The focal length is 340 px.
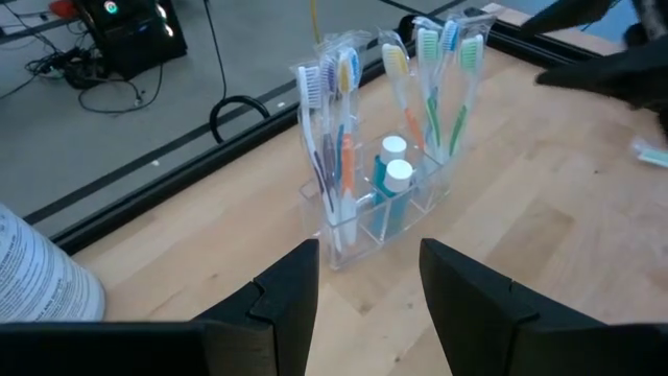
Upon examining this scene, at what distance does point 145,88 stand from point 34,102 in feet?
2.01

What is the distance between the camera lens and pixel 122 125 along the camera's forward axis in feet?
5.90

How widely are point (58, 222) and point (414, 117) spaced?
1.65 metres

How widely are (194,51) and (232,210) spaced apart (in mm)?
2296

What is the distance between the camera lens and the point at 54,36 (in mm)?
2135

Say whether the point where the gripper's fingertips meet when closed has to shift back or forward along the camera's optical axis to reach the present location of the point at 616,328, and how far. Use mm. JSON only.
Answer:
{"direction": "back", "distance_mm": 70}

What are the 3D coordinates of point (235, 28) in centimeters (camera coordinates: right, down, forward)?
(-75.2, -120.7, 249.6)

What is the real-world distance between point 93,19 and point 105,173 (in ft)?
3.20

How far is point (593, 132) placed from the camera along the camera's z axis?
471 millimetres

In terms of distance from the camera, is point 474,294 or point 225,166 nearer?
point 474,294

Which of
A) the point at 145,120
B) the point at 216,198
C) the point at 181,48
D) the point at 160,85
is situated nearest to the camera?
the point at 216,198

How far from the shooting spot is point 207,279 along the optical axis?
33.2cm

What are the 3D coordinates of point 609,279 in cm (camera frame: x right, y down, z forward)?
(26.8, 8.7, 32.9)

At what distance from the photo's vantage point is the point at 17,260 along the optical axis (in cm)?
22.2

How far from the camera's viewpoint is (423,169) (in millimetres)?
358

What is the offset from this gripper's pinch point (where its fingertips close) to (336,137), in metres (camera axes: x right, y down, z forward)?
(-0.010, -0.066, 0.184)

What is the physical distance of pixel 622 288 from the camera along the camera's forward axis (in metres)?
0.32

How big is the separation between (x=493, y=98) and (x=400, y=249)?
12.48 inches

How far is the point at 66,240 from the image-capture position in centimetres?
34.1

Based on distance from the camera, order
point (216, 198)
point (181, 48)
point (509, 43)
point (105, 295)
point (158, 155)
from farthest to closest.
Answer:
point (181, 48), point (158, 155), point (509, 43), point (216, 198), point (105, 295)

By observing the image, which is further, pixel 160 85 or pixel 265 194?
pixel 160 85

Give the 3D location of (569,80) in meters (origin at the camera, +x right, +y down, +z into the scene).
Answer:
(0.168, -0.080, 0.242)

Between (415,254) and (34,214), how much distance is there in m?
1.75

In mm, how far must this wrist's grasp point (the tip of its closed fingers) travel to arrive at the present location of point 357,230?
214

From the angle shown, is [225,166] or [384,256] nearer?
[384,256]

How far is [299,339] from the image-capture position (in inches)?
3.06

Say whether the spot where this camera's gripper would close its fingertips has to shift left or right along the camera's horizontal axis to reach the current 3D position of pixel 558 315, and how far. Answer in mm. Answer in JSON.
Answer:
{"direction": "right", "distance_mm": 30}
